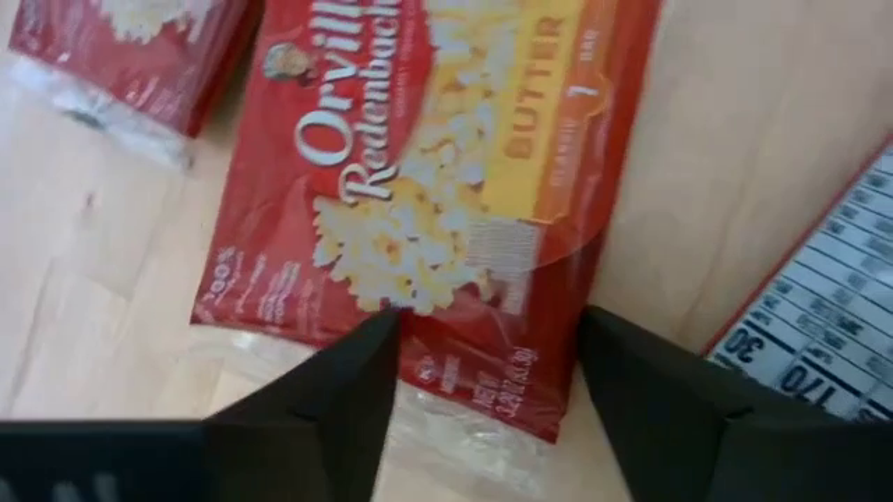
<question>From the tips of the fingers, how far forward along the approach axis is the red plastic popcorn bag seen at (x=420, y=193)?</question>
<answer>0.6cm</answer>
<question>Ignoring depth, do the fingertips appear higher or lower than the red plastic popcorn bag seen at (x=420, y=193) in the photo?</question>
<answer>lower</answer>
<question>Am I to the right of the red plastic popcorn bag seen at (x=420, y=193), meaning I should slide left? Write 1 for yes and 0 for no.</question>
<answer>1</answer>
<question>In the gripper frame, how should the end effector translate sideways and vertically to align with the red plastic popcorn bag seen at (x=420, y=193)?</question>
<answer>left by 1.7cm, then up by 3.3cm</answer>
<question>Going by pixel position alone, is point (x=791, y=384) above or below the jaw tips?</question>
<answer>below</answer>
